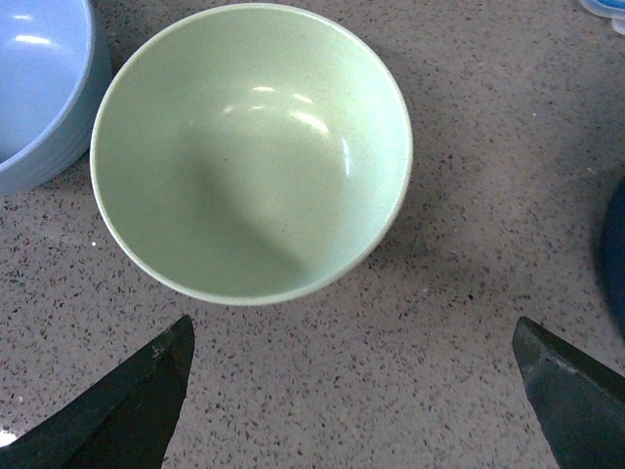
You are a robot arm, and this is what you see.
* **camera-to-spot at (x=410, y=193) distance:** 213 mm.
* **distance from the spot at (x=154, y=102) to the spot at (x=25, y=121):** 100 mm.
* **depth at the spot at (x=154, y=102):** 182 mm.
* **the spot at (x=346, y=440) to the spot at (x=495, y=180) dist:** 159 mm.
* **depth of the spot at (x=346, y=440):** 190 mm.
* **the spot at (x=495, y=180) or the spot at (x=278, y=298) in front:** The spot at (x=278, y=298).
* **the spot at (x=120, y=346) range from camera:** 198 mm.
